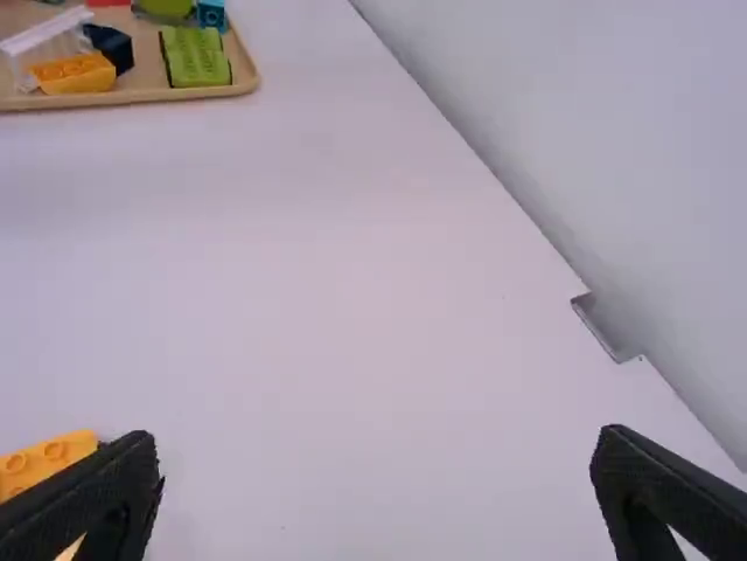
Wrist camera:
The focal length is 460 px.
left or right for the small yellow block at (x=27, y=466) left
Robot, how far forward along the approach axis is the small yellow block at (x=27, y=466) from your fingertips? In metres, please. 0.089
